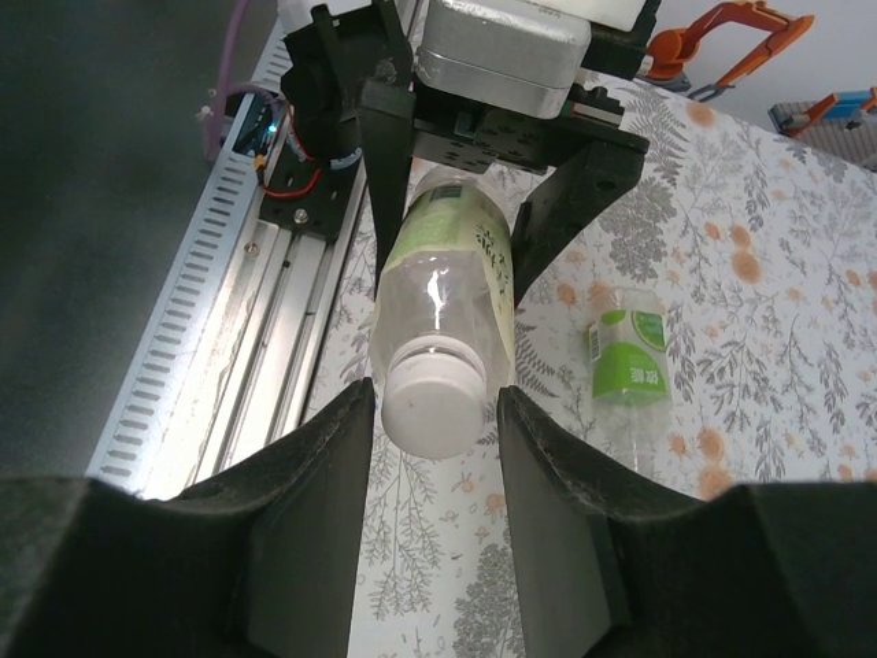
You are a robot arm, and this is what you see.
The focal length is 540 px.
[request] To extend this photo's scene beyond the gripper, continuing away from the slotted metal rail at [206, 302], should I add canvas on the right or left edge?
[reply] right
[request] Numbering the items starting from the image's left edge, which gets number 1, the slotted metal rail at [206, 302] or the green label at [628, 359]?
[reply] the slotted metal rail
